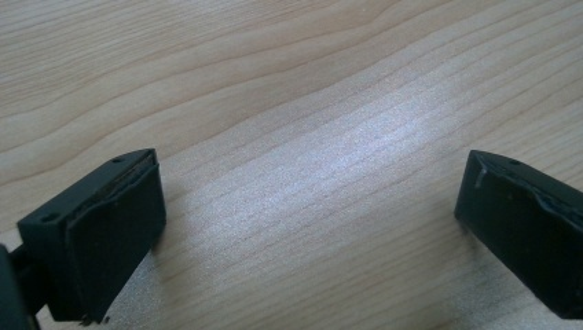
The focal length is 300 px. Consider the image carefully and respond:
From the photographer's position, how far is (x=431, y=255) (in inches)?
4.84

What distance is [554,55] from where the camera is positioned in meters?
0.141

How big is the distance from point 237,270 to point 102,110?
99 millimetres

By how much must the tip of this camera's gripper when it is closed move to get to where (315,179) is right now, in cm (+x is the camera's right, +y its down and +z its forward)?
(0.0, 0.0, 1.9)

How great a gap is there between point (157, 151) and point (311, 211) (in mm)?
75

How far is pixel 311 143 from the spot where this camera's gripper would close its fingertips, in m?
0.028

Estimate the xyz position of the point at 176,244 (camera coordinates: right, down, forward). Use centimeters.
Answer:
(-4.8, 3.3, 12.5)

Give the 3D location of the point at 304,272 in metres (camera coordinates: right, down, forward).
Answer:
(0.006, 0.044, 0.122)

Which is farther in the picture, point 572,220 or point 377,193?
point 377,193

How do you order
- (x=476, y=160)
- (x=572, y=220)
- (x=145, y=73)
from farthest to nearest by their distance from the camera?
(x=145, y=73) > (x=476, y=160) > (x=572, y=220)

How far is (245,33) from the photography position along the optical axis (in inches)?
5.96

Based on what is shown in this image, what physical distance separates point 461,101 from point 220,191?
4.68 inches

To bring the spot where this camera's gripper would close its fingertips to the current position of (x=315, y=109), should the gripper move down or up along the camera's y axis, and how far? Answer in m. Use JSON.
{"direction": "up", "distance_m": 0.032}

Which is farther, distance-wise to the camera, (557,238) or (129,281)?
(129,281)

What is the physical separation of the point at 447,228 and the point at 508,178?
5.9 centimetres

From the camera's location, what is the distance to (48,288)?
0.060m

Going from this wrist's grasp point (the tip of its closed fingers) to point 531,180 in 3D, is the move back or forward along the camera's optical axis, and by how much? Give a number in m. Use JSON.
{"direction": "back", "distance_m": 0.042}

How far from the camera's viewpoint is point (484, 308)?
11.7cm

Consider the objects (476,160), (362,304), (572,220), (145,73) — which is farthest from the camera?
(145,73)

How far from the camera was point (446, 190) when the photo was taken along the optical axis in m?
0.129

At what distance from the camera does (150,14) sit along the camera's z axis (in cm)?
15.6

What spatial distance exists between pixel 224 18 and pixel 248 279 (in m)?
0.129

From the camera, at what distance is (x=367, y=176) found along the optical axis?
13.1 cm

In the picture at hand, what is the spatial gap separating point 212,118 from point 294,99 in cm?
4.0

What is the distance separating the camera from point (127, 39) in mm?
152

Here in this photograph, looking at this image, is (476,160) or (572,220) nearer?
(572,220)

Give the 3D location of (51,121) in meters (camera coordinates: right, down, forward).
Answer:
(-0.114, -0.020, 0.140)
